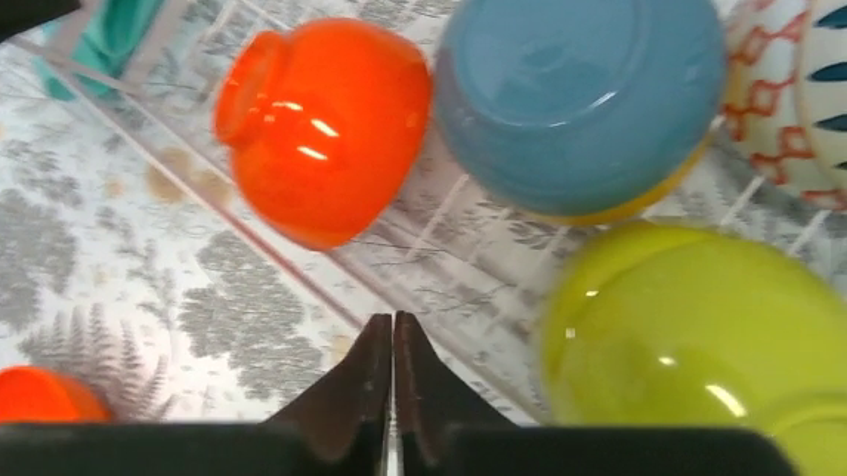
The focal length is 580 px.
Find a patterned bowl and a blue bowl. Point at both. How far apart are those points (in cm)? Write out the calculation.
Patterned bowl: at (797, 93), depth: about 19.8 cm
Blue bowl: at (583, 52), depth: about 20.0 cm
Offset in the image plane: about 7.5 cm
Depth offset = 20.0 - 19.8 = 0.2 cm
Straight-line distance = sqrt(offset in the image plane^2 + depth offset^2) = sqrt(7.5^2 + 0.2^2) = 7.5 cm
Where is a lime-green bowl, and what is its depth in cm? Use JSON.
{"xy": [679, 325], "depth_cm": 18.3}
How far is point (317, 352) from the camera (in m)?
0.35
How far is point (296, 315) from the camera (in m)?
0.36
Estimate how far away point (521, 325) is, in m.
0.31
